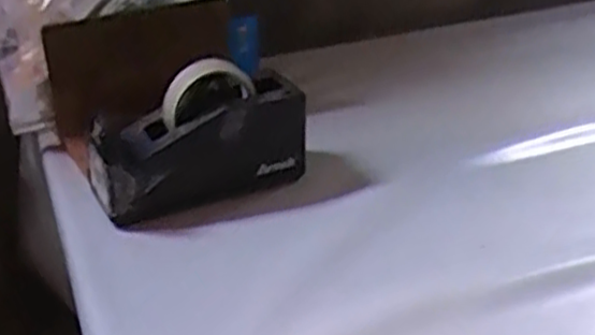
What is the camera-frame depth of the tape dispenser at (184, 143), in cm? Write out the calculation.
Edges: (89, 163), (305, 105)
True span across the view ≈ 21.3 cm
Apparent span = √((305 - 89)² + (163 - 105)²) = 224 px
Focal length ≈ 770 px
Depth = focal length · true span / apparent span = 770 · 21.3 / 224 = 73.2 cm
